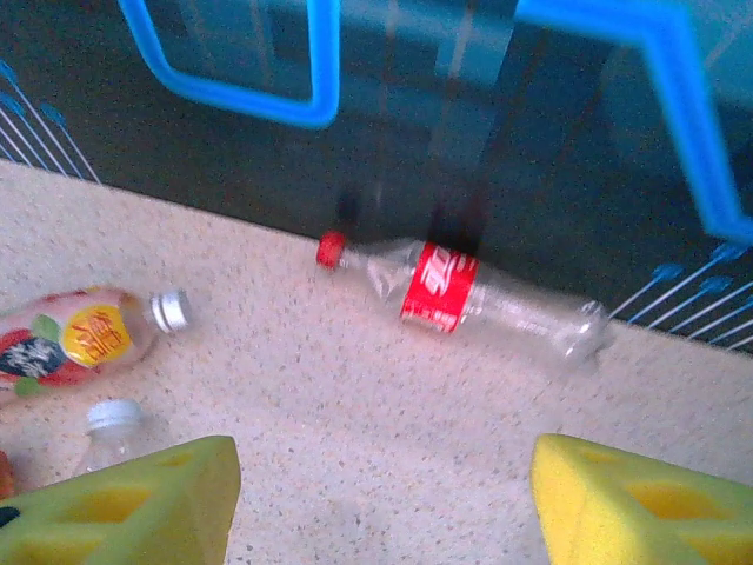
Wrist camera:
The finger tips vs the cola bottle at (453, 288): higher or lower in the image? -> Lower
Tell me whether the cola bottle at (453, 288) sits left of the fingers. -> Nope
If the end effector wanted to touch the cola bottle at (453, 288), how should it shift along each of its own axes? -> Right 5.5 cm, down 8.6 cm, forward 25.1 cm
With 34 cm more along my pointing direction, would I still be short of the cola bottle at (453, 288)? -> Nope
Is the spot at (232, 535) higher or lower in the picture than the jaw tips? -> Lower
